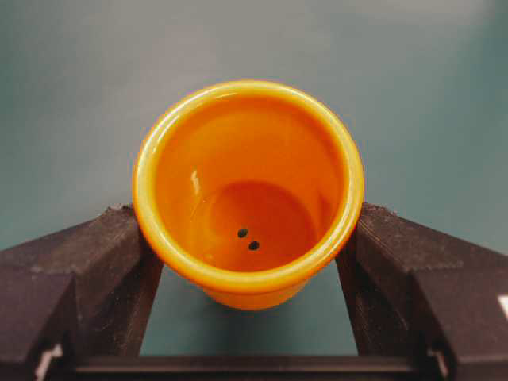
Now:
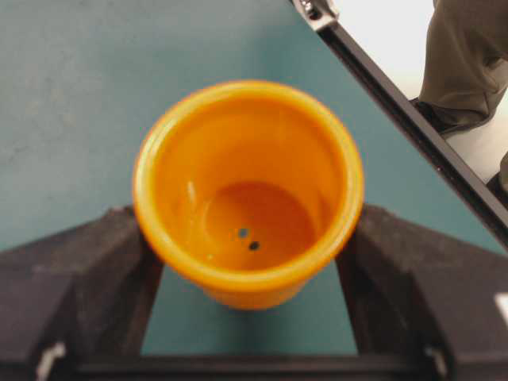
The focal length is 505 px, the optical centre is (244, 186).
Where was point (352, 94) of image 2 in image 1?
out of view
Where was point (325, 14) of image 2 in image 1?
out of view
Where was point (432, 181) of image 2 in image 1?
out of view
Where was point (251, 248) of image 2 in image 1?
moved
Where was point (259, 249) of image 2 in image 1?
moved
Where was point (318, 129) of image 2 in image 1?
moved
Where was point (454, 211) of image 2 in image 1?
out of view
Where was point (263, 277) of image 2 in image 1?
moved
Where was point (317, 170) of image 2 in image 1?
moved
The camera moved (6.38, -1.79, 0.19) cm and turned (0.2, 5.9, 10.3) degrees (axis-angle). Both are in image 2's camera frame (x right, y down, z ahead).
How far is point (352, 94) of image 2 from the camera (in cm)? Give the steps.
In image 1: out of view, so can't triangulate
Estimated depth ~ 20.6 cm
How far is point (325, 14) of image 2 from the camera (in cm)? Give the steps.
In image 1: out of view, so can't triangulate
Estimated depth ~ 21.8 cm
